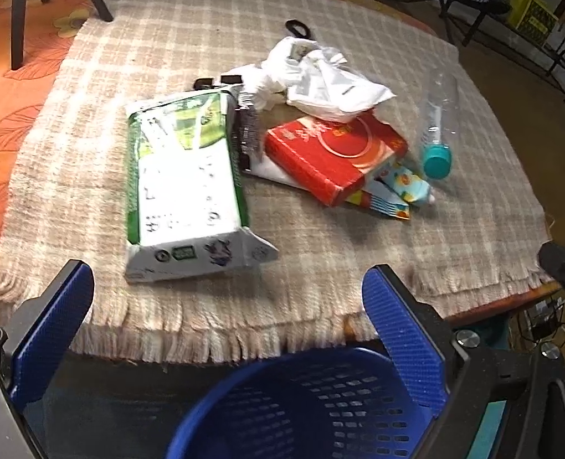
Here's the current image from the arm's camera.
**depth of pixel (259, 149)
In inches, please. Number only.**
10.5

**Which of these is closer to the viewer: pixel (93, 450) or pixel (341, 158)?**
pixel (341, 158)

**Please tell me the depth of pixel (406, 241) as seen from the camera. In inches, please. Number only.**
11.8

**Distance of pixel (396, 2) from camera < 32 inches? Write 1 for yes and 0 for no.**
0

